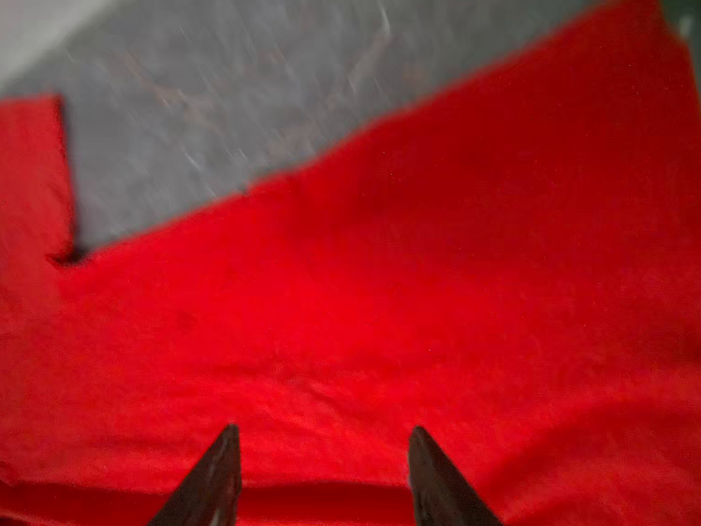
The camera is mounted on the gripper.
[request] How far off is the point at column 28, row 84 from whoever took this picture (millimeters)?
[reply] 240 mm
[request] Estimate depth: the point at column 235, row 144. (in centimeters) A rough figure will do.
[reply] 19 cm
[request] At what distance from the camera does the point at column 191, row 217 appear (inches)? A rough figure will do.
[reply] 8 in
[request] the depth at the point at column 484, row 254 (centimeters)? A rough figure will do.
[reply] 15 cm
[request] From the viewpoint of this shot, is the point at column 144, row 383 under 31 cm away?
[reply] Yes
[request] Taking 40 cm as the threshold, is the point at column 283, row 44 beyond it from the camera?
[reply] No
